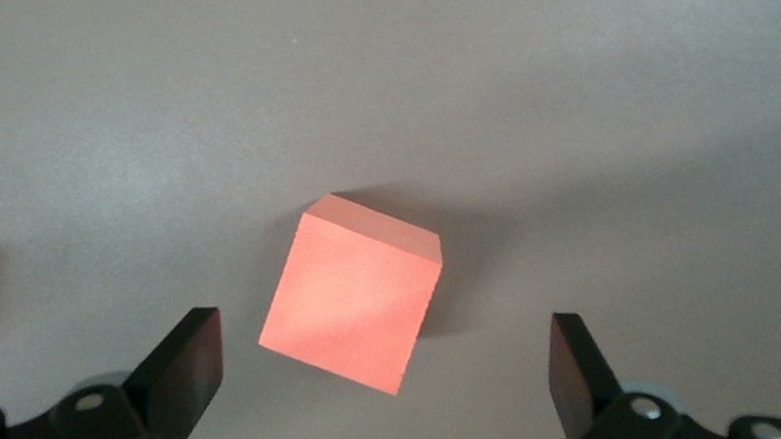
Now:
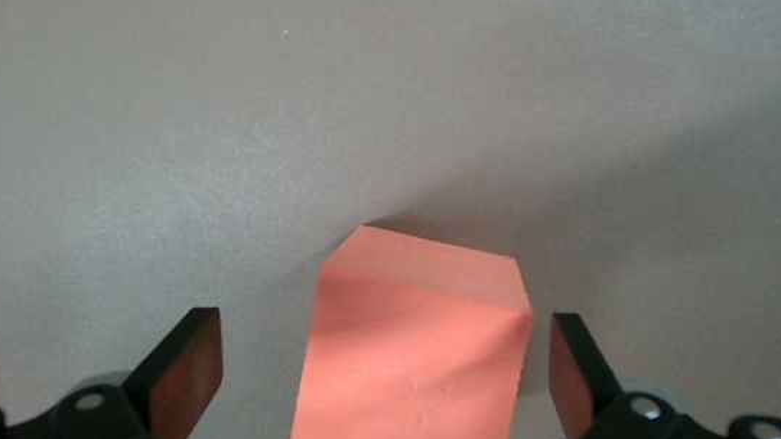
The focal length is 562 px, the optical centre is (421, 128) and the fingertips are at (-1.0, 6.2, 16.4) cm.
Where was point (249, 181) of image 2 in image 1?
[247, 147]
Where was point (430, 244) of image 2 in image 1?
[378, 214]
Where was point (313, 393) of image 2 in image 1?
[283, 303]
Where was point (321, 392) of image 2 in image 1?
[289, 303]
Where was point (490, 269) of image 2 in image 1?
[419, 236]
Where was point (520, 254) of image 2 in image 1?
[443, 232]
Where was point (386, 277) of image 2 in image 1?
[347, 229]
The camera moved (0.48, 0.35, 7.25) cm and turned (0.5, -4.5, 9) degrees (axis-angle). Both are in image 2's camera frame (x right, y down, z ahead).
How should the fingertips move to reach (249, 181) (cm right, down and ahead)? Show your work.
Same point in image 1: (247, 147)
Lens distortion: small
Without the rotation = (247, 147) rotated by (-0.5, 4.5, -9) degrees = (299, 174)
Disparity in x = 299 − 249 = 50 px
Pixels from centre = 299 − 421 = -122 px
Depth = (focal length × move right − pixels from centre × move ahead) ÷ disparity = (562 × 0.48 − (-122) × 7.25) ÷ 50 = (269.76 − (-884.5)) ÷ 50 = 1154.26 ÷ 50 = 23.1 cm
Right of the camera = (x − centre x) × depth ÷ focal length = (249 − 421) × 23.1 ÷ 562 = -7.1 cm
Down from the camera = (y − centre y) × depth ÷ focal length = (181 − 128) × 23.1 ÷ 562 = 2.2 cm
Offset = (right, down, depth) − fingertips = (-7.1, 2.2, 23.1) − (-1.0, 6.2, 16.4) = (-6.1, -4.0, 6.7) cm
Between the fingers? no
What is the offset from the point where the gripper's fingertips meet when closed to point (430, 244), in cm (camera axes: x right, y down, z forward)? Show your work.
Same point in image 1: (378, 214)
Lens distortion: small
Without the rotation = (378, 214) rotated by (-0.5, 4.5, -9) degrees = (436, 221)
Disparity in y = 221 − 244 = -23 px
Pixels from centre = 221 − 128 = 93 px
Depth = (focal length × move down − pixels from centre × move ahead) ÷ disparity = (562 × 0.35 − 93 × 7.25) ÷ (-23) = (196.7 − 674.25) ÷ (-23) = -477.55 ÷ (-23) = 20.8 cm
Right of the camera = (x − centre x) × depth ÷ focal length = (430 − 421) × 20.8 ÷ 562 = 0.3 cm
Down from the camera = (y − centre y) × depth ÷ focal length = (244 − 128) × 20.8 ÷ 562 = 4.3 cm
Offset = (right, down, depth) − fingertips = (0.3, 4.3, 20.8) − (-1.0, 6.2, 16.4) = (1.3, -1.9, 4.4) cm
Between the fingers? no
